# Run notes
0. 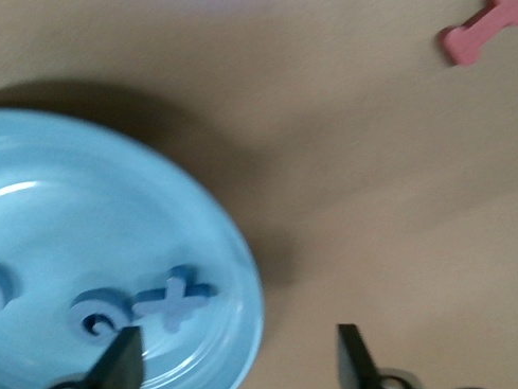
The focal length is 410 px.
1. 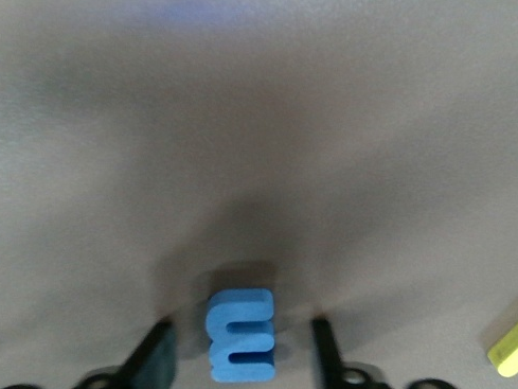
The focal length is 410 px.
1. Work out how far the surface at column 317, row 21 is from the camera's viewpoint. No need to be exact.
about 4 inches
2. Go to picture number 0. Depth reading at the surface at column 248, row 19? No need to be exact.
about 6 inches
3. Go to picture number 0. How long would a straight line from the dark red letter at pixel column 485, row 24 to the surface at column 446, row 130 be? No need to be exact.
about 2 inches
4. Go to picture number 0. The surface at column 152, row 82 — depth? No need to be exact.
about 7 inches
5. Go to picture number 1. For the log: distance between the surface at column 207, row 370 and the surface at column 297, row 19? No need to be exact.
about 5 inches
